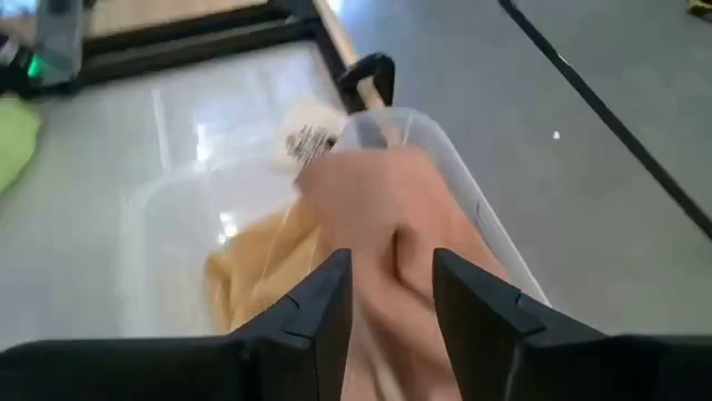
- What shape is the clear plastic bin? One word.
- Rectangular
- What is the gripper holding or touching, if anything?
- The gripper's jaws are open around part of the pinkish cloth, but it isn't clear whether they are touching it.
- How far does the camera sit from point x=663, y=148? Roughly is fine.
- Approximately 1393 mm.
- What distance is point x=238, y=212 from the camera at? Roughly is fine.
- Maybe 336 mm.
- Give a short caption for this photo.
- Gripper over cloths in a clear bin
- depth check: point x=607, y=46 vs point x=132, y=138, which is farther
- Farther: point x=607, y=46
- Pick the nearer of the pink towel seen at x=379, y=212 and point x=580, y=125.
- Pretty sure it's the pink towel seen at x=379, y=212.
